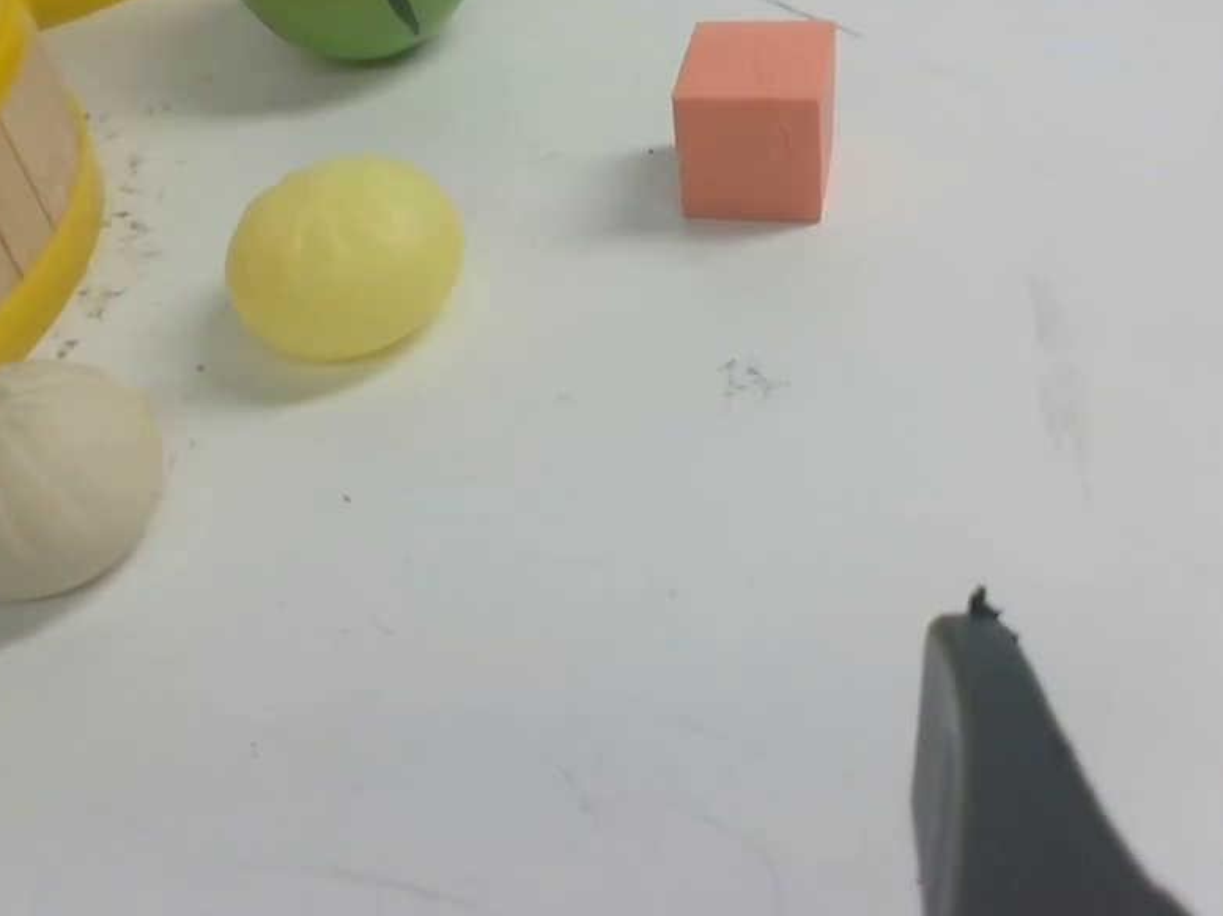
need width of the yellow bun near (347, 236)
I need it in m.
~0.052 metres
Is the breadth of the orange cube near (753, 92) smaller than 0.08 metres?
yep
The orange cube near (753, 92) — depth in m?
~0.316 metres
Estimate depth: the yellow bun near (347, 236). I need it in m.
~0.306 metres
